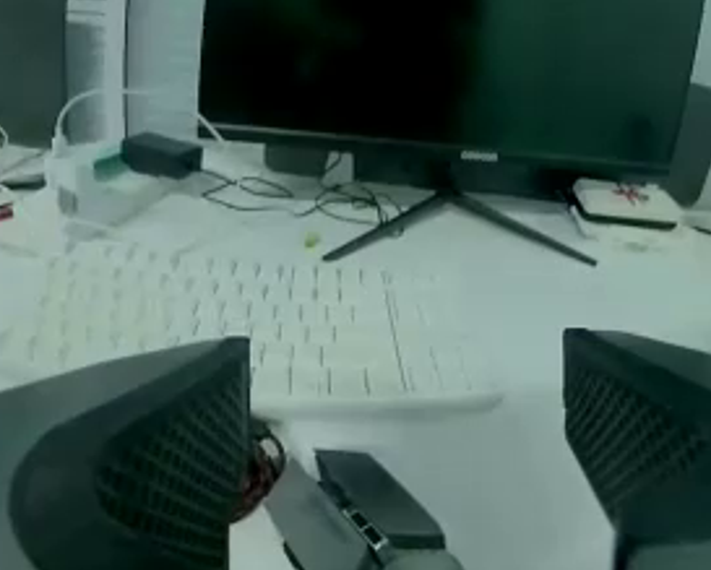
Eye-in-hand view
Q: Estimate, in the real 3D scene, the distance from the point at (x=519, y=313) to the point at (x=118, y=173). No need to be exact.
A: 0.47 m.
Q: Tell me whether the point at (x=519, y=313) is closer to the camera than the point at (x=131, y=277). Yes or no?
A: No.
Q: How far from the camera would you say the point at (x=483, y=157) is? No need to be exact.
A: 0.41 m.
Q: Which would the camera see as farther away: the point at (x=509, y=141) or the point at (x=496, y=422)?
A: The point at (x=509, y=141).
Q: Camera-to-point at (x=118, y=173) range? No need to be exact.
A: 0.44 m.
